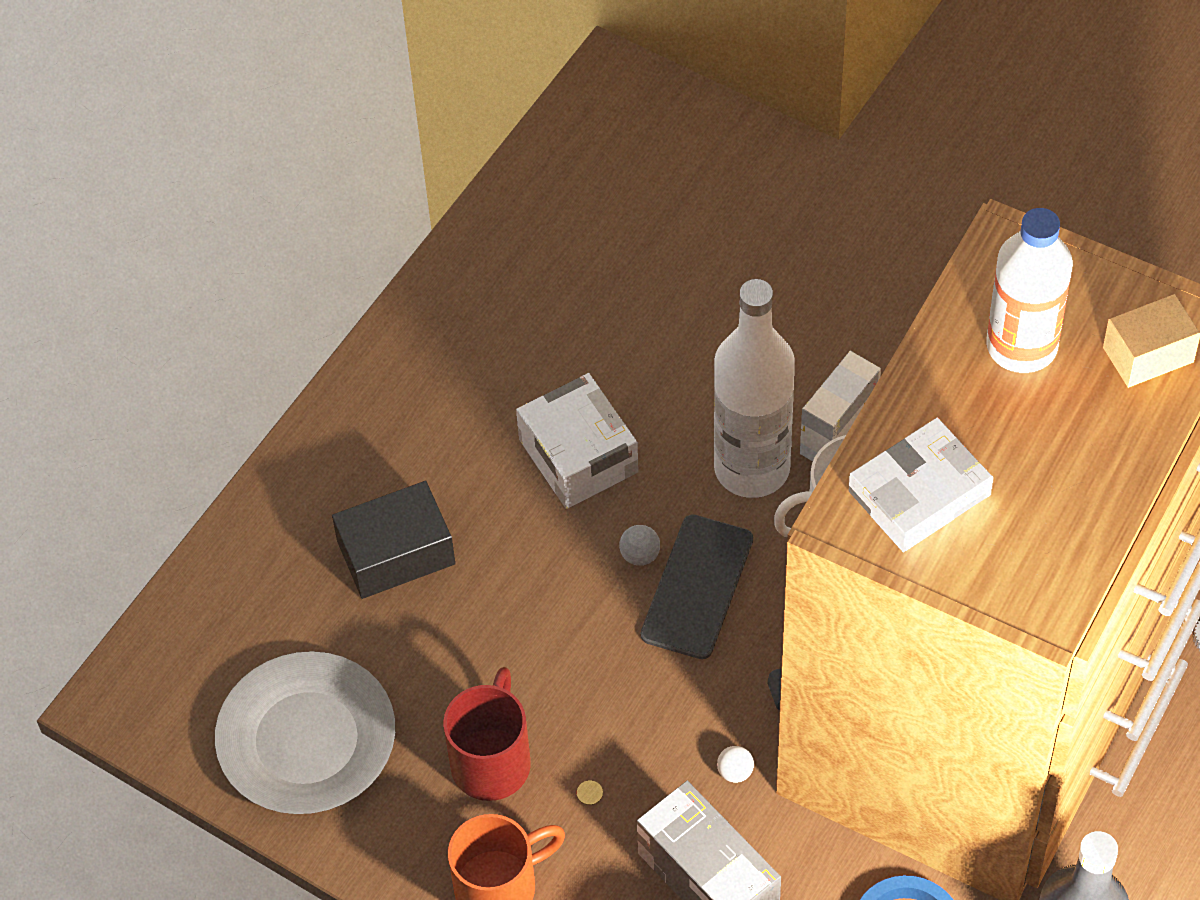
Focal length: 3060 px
The ball at (735,764) nearer to the lens than the box at (920,484)? Write 1 for yes and 0 for no. 0
What is the distance between the camera and the spot at pixel (494,744)? [meters] 2.90m
Give the 3D distance separating the box at (920,484) and the ball at (735,764). [meters] 0.49m
Looking at this photo, what's the depth of the spot at pixel (415,575)? [meters] 2.99m
the depth at the bottle at (1029,294)? [meters] 2.45m
How far does the camera sit from the spot at pixel (529,381)? [meters] 3.12m
